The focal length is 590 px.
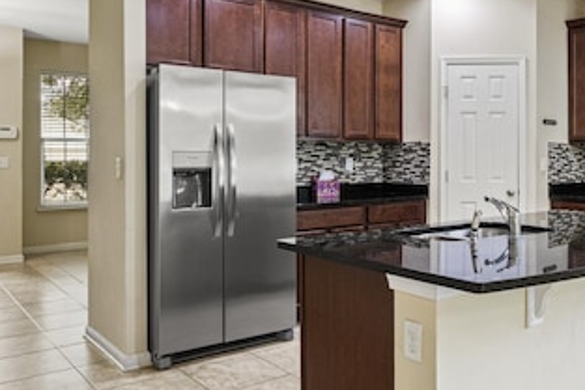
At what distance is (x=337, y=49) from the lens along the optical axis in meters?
4.95

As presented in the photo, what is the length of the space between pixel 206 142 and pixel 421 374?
224cm

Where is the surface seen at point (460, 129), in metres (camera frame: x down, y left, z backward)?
(-0.58, -1.48, -5.05)

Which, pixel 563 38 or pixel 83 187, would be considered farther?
pixel 83 187

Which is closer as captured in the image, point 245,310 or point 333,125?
point 245,310

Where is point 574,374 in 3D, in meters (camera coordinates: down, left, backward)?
(0.69, -1.10, -2.24)

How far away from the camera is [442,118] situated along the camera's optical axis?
16.6 ft

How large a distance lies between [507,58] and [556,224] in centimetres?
253

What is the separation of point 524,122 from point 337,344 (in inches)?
133

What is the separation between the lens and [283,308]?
4.11 meters

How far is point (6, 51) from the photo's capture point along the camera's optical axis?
23.1 feet

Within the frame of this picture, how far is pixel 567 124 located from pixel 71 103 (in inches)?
237

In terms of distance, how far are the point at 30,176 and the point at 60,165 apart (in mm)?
363

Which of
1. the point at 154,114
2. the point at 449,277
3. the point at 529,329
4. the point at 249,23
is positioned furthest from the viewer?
the point at 249,23

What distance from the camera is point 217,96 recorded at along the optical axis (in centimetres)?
371

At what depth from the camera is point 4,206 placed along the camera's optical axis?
23.5 feet

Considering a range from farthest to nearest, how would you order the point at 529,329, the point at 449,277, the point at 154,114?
1. the point at 154,114
2. the point at 529,329
3. the point at 449,277

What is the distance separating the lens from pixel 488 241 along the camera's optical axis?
7.59ft

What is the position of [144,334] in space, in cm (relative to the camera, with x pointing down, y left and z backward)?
(81, 85, -373)

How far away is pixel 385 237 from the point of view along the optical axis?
95.9 inches

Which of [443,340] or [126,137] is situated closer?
[443,340]

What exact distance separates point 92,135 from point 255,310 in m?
1.59

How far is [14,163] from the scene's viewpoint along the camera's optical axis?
23.7 feet
